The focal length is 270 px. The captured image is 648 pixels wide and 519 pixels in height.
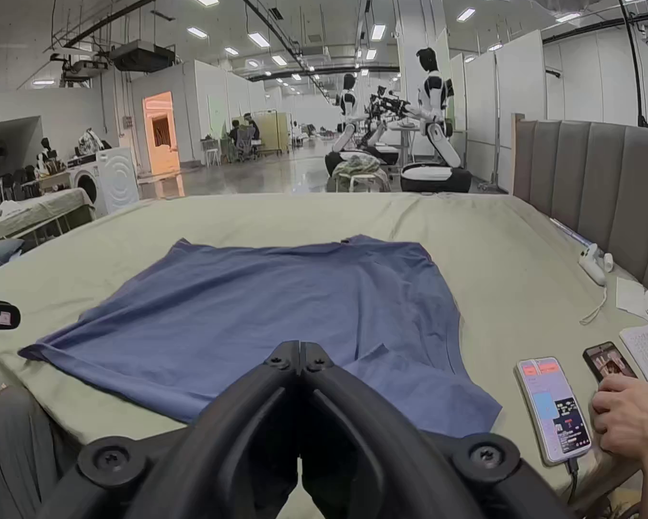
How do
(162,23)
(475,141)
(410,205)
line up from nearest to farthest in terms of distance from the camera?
(410,205)
(475,141)
(162,23)

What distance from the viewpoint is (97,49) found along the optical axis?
3935mm

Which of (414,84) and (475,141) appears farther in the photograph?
(414,84)

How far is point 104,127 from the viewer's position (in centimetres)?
541.9

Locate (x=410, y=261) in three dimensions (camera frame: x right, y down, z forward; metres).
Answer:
(0.175, 0.006, 0.539)

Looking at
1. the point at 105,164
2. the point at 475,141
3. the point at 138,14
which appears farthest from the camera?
the point at 138,14

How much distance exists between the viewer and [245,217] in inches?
35.42

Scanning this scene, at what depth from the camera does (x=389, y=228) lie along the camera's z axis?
75.2cm

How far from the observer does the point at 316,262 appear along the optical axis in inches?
22.63

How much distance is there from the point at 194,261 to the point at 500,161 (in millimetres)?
3549

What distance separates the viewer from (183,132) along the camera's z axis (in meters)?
6.404

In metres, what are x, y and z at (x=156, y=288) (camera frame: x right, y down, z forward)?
(-0.326, 0.065, 0.468)

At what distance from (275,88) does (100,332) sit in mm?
8871

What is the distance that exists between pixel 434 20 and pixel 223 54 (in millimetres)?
6534

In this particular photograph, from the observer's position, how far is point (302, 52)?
698.6 centimetres

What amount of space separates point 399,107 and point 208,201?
1.948 m

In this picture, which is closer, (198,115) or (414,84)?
(414,84)

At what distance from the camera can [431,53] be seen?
2.006 metres

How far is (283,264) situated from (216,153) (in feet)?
24.304

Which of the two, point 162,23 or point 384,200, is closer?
point 384,200

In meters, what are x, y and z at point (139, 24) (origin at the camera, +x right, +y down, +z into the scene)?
(-5.087, -6.548, 4.453)

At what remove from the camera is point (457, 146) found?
158.66 inches

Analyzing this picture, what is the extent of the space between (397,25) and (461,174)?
193.01 inches
